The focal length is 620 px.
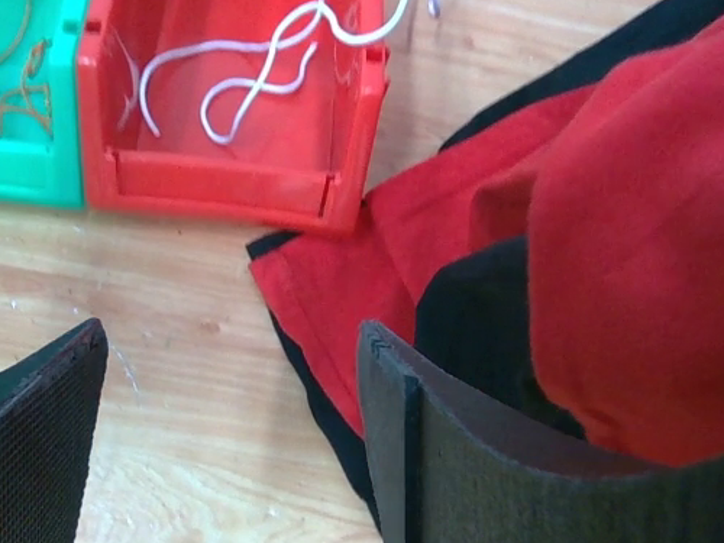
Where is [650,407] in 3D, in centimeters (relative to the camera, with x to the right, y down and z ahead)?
(5.6, 2.7, 13.5)

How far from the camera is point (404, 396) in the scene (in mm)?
106

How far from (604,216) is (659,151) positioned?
0.014m

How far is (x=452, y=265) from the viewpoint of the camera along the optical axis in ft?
0.716

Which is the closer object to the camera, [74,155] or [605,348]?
[605,348]

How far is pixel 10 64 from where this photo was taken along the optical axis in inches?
11.90

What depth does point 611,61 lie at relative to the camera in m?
0.357

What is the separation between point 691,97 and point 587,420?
73 mm

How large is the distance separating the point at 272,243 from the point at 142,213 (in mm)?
67

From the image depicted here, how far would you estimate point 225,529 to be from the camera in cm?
25.6

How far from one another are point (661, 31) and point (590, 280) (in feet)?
0.979

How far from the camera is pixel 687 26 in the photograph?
1.218 feet

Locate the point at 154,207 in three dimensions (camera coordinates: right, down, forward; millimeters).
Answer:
(-91, -28, 262)

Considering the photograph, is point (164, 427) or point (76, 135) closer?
point (76, 135)

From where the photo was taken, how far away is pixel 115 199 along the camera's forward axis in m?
0.257

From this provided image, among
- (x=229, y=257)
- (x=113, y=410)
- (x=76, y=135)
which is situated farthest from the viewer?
(x=229, y=257)

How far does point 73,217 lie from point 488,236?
193 millimetres

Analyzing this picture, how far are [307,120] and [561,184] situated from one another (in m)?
0.214

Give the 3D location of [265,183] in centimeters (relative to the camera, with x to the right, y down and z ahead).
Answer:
(-4.2, -3.8, 26.3)

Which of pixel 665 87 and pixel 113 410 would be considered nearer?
pixel 665 87

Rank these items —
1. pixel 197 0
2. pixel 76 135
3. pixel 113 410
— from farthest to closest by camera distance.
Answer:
1. pixel 197 0
2. pixel 113 410
3. pixel 76 135

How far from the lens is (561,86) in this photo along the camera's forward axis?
0.348 metres

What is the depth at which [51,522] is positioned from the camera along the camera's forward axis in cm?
10.2
